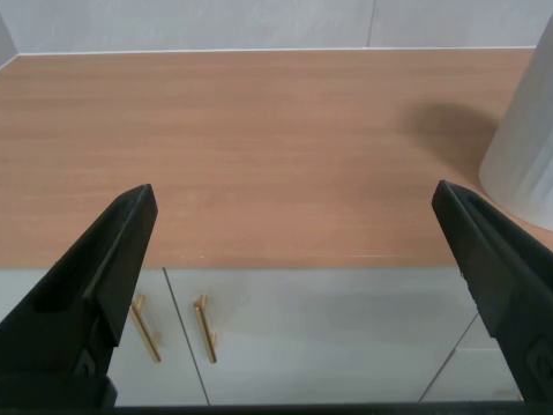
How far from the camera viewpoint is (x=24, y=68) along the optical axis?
2.550 feet

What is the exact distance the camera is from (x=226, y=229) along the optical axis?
425 mm

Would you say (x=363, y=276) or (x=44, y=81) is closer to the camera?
(x=363, y=276)

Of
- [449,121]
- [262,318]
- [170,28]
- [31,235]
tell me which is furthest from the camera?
[170,28]

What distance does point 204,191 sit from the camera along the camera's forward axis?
0.48 metres

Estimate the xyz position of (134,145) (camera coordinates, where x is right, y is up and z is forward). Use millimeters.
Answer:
(-212, 93, 557)

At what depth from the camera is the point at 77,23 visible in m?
0.79

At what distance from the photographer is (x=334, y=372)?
66.0 centimetres

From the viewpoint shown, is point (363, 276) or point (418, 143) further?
point (418, 143)

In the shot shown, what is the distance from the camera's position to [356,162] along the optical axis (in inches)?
20.67

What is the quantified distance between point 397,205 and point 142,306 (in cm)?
33.9

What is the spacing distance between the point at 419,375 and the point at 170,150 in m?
0.58

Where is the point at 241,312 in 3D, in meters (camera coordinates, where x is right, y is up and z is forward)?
(-0.046, -0.137, 0.491)

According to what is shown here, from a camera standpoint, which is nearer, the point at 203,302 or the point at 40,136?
the point at 203,302

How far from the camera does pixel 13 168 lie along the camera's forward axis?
0.51 m

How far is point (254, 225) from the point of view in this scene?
431 mm

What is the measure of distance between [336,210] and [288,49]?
1.791 ft

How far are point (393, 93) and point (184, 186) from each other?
43.5 centimetres

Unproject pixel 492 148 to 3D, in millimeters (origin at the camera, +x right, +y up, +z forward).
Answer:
(265, 72, 466)

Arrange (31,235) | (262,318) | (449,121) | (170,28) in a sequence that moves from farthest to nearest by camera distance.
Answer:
1. (170,28)
2. (449,121)
3. (262,318)
4. (31,235)

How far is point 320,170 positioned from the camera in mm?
510

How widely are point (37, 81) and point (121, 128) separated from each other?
0.29 meters

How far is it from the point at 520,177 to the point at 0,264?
0.58m
